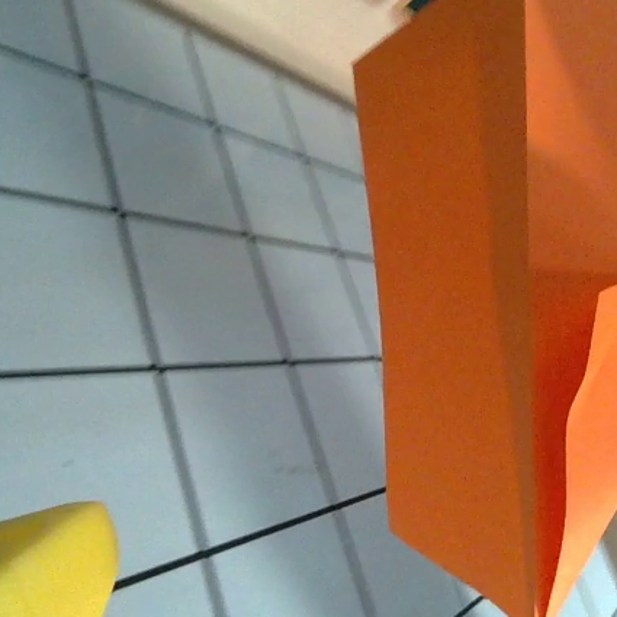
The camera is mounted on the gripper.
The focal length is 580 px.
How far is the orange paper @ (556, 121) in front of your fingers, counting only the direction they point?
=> 98 mm
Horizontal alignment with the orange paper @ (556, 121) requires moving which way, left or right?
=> right
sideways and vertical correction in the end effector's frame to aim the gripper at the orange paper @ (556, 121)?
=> 46 mm right and 52 mm up
